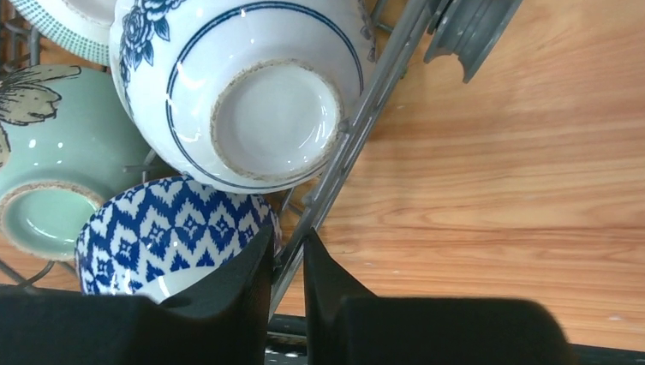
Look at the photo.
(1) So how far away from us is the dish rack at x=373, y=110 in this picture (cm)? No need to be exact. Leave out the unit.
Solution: 14
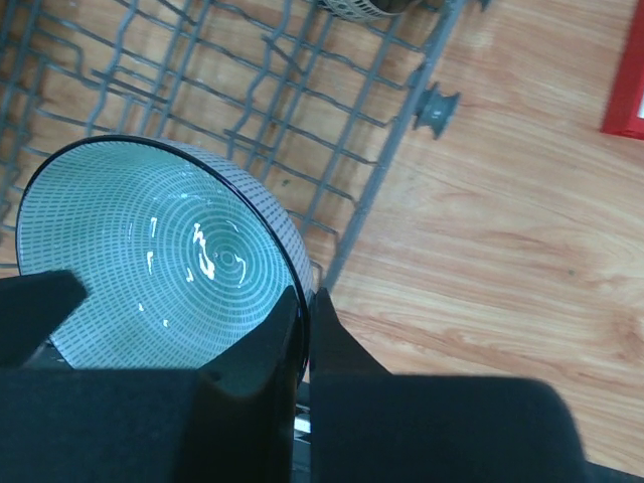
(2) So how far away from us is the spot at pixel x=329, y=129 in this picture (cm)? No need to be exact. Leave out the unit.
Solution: 32
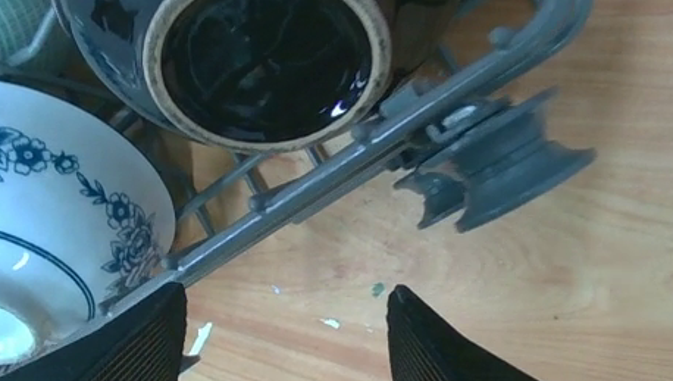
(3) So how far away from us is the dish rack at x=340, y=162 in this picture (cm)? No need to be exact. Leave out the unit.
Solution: 13
